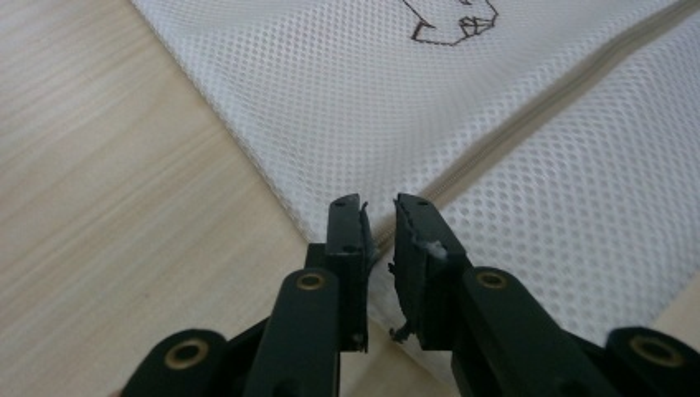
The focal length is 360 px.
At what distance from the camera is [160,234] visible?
14.1cm

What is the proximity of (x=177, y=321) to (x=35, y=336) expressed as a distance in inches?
1.85

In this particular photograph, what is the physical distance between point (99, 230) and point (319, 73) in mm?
120

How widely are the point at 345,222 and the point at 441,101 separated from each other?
0.112 m

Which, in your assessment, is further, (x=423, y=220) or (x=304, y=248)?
(x=304, y=248)

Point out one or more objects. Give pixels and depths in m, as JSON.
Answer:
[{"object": "bag", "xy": [289, 121], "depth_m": 0.166}]

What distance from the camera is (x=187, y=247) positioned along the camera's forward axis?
0.457 feet

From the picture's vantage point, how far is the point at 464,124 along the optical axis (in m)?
0.159

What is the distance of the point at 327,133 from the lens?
16.4cm

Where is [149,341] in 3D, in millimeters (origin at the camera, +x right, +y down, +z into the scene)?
(-70, 49, 123)

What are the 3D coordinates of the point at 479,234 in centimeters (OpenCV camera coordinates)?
(4.5, 1.2, 12.5)

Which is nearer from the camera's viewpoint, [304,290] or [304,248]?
[304,290]

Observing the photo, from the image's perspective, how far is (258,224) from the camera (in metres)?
0.145

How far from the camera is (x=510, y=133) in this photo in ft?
0.525

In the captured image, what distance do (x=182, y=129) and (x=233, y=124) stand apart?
2.5 centimetres

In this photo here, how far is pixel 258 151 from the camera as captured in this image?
15.3 centimetres

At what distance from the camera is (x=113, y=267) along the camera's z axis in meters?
0.134

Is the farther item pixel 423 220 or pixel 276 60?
pixel 276 60
